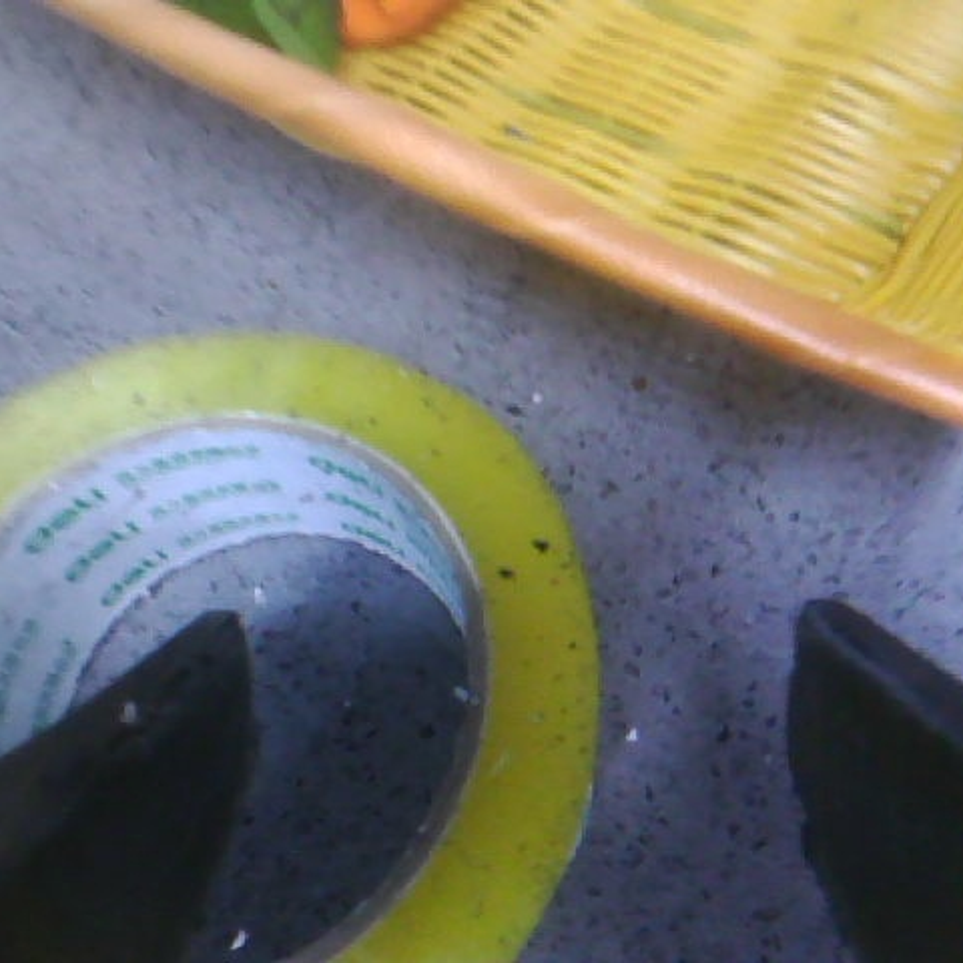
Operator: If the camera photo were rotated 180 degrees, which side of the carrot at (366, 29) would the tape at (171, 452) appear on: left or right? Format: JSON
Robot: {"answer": "right"}
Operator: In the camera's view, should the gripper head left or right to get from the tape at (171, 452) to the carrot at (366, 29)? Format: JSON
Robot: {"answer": "right"}
